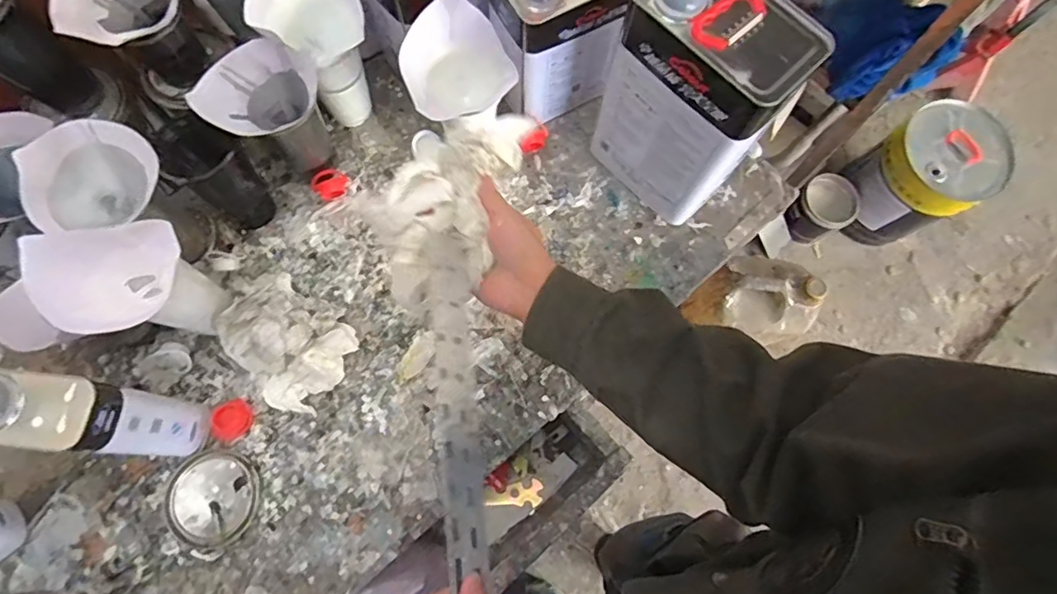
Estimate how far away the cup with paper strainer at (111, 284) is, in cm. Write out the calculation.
Edge pixels: (26, 293), (226, 293)
True size ≈ 20.6 cm
Size in the image = 226 − 26 = 200 px
Focal length ≈ 550 px
Distance = focal length × true size / size in the image = 550 × 20.6 / 200 = 56.6 cm
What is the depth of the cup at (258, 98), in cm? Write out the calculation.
Edge pixels: (197, 82), (333, 155)
True size ≈ 17.5 cm
Size in the image = √((333 − 197)² + (155 − 82)²) = 154 px
Distance = focal length × true size / size in the image = 550 × 17.5 / 154 = 62.5 cm
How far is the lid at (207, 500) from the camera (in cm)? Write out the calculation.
Edge pixels: (214, 449), (213, 550)
True size ≈ 10.9 cm
Size in the image = √((214 − 213)² + (550 − 449)²) = 101 px
Distance = focal length × true size / size in the image = 550 × 10.9 / 101 = 59.4 cm
